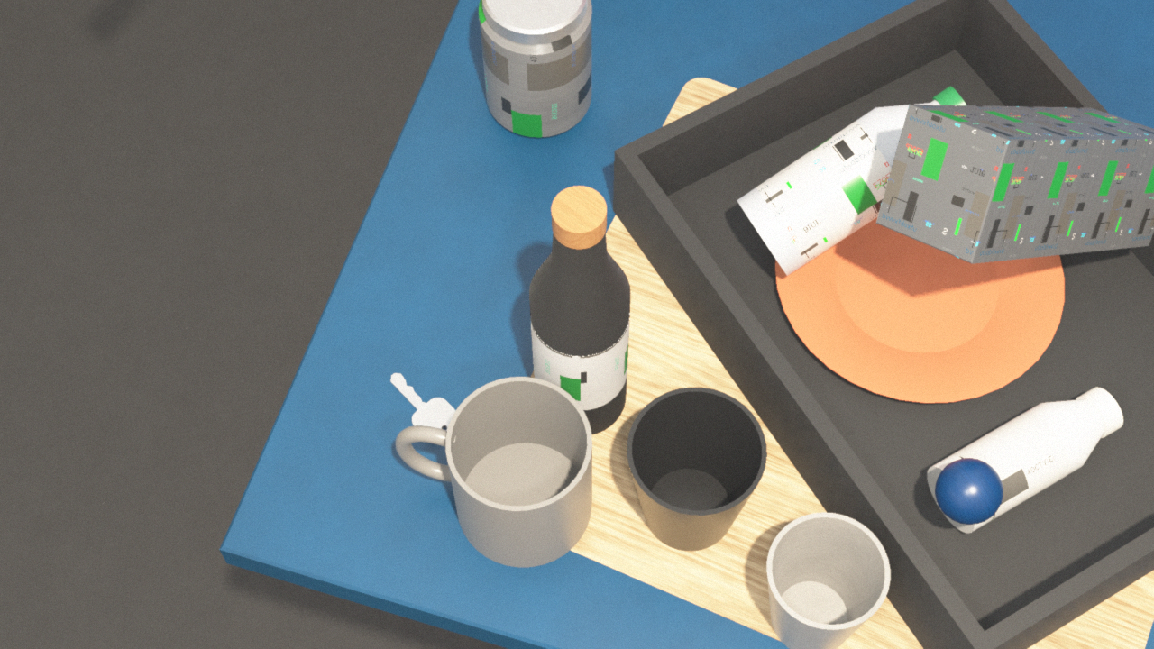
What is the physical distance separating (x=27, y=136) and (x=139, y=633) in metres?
0.765

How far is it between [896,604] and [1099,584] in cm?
12.4

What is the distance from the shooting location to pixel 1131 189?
3.437 feet

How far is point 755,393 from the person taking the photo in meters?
1.079

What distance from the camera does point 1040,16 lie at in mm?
1249

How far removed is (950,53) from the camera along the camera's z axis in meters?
1.229

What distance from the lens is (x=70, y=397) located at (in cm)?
215.6

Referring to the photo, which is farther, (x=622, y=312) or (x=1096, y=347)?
(x=1096, y=347)

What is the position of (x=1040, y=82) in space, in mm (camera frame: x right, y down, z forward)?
(321, -167, 1151)

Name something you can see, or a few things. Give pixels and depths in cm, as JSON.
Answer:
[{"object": "key", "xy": [425, 411], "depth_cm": 109.4}]

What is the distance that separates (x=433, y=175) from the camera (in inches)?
46.70

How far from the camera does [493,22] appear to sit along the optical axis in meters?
1.104

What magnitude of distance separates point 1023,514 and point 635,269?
0.304 m

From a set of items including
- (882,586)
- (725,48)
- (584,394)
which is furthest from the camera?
(725,48)

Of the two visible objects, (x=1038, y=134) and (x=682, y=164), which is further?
(x=682, y=164)

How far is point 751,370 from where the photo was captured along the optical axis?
3.491 ft

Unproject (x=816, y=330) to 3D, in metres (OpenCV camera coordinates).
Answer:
(0.159, 0.004, 1.107)

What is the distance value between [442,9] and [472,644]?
3.165 ft
